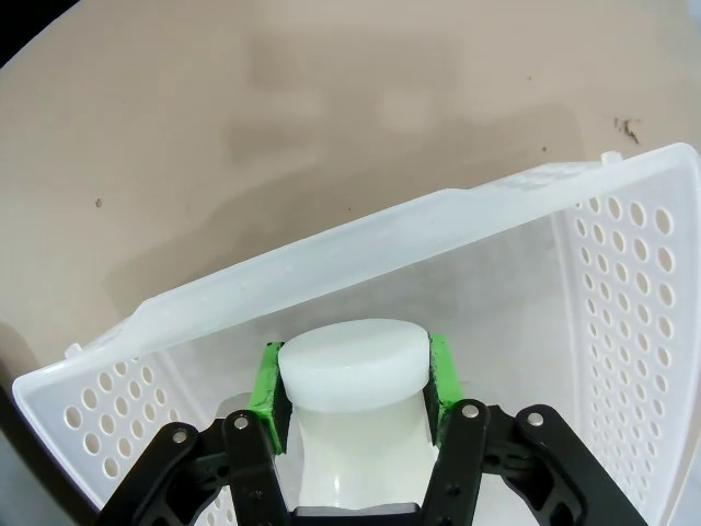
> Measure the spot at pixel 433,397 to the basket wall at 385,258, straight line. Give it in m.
Somewhere around 0.061 metres.
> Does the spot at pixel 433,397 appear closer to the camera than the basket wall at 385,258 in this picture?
no
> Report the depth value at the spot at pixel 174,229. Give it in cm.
15.0 centimetres or so.
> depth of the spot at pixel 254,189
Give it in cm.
Close to 14.6 centimetres.
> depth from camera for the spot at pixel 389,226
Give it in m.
Somewhere near 0.075 metres.
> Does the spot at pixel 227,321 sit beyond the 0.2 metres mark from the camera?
no
